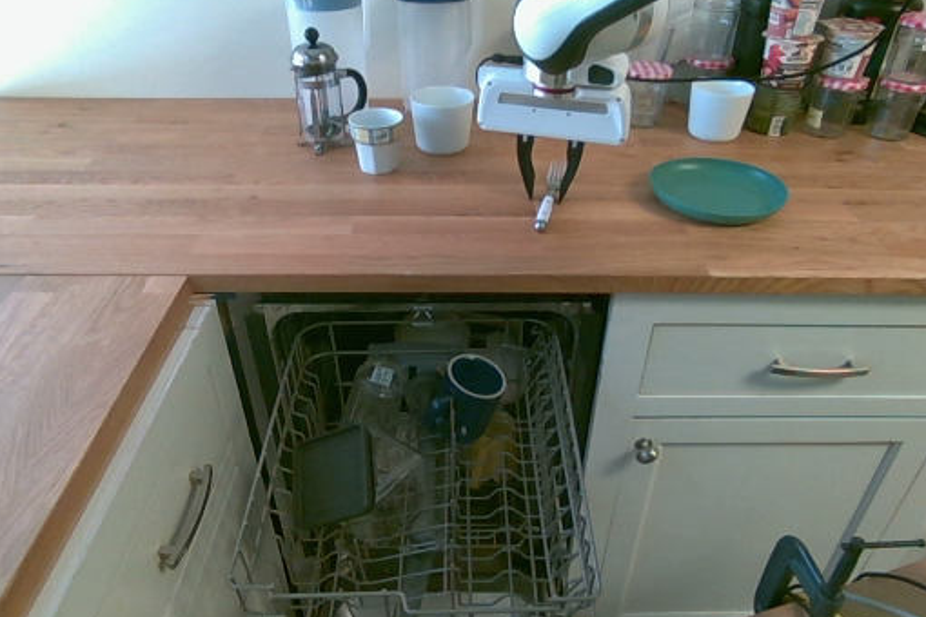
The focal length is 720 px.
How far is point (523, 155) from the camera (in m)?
0.98
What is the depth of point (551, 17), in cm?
71.0
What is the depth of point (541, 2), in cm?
71.2
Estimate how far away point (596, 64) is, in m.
0.86
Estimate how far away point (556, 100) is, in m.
0.91
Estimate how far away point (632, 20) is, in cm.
74.8
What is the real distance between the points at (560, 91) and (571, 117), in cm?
4.0
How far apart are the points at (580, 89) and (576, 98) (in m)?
0.02
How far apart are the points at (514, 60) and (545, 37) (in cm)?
19.4
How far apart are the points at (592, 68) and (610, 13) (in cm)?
18.9
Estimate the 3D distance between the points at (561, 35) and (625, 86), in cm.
20.9
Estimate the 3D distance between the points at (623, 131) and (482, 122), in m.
0.19
